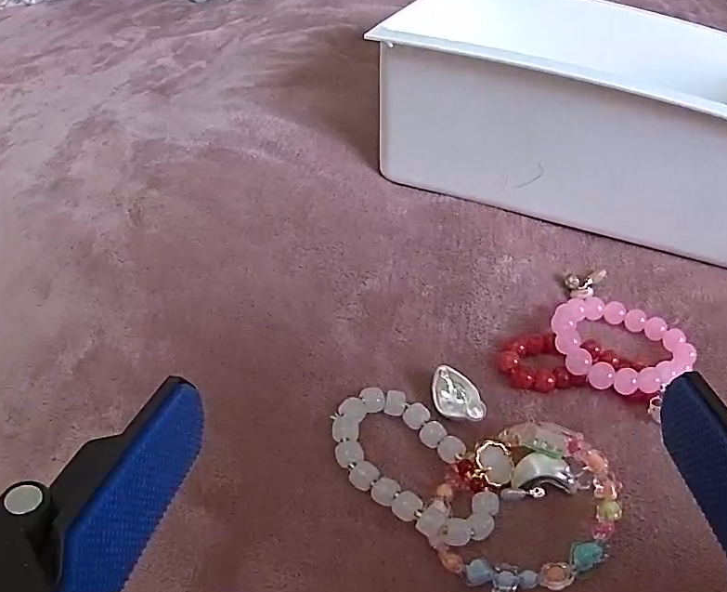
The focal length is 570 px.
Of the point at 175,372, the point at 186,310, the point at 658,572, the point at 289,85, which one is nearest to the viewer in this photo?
the point at 658,572

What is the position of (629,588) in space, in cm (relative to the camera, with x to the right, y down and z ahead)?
(9.0, 10.9, 16.9)

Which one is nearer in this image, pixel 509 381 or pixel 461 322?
pixel 509 381

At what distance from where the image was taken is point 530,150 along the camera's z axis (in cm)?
29.2

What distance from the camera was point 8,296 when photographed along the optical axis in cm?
24.5

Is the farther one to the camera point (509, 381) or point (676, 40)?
point (676, 40)

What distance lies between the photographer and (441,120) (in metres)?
0.304

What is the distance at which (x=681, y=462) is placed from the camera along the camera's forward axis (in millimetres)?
98

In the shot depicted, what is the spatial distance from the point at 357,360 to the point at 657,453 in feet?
0.441

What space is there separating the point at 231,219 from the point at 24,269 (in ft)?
0.380

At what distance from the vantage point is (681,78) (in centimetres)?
35.7

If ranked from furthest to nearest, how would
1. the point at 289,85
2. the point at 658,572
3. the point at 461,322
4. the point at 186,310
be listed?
the point at 289,85, the point at 461,322, the point at 186,310, the point at 658,572

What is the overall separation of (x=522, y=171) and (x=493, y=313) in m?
0.089

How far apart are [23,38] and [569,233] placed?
89.0cm

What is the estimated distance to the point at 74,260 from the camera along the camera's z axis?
0.254 meters

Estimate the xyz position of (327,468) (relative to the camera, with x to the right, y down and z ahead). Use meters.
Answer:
(-0.014, 0.065, 0.207)

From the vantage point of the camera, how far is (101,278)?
241mm

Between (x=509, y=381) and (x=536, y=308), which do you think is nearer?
(x=509, y=381)

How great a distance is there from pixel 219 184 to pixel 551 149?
179 millimetres

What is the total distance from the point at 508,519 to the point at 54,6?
43.61 inches

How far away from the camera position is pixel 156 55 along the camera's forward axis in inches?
20.25

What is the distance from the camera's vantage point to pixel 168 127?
358 mm

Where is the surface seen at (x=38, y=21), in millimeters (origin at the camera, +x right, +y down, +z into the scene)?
(-592, -452, 803)
